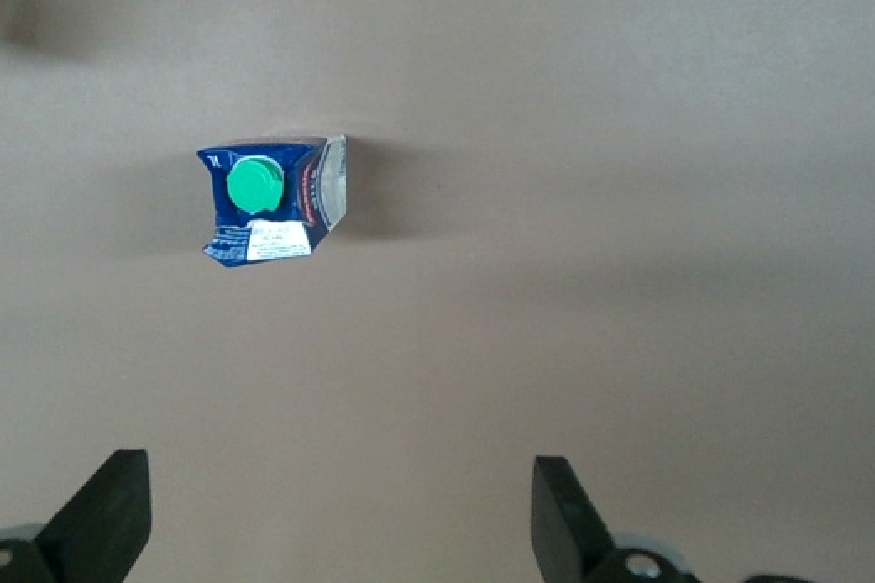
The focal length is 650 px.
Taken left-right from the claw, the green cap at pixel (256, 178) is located 64 mm left.
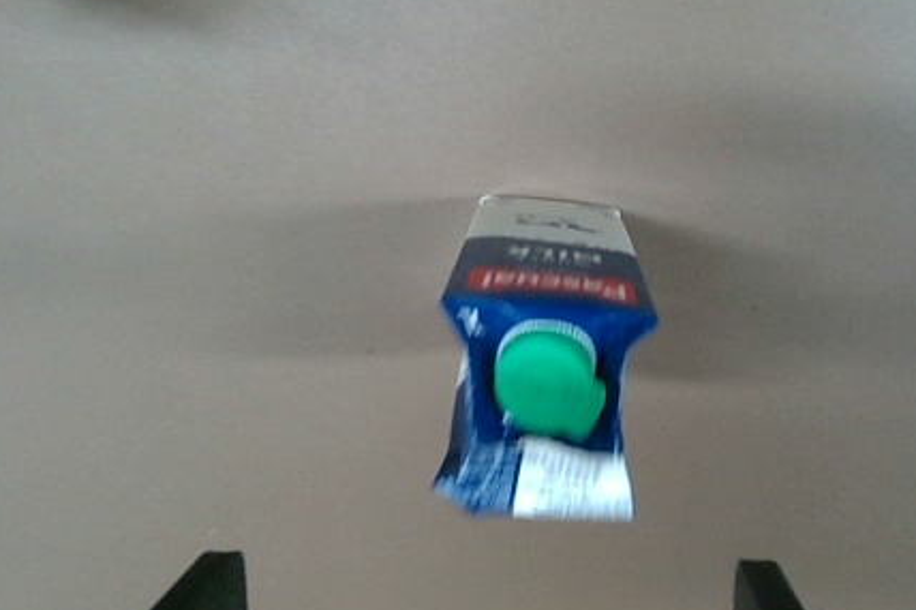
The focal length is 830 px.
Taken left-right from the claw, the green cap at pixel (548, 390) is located 12 mm right.
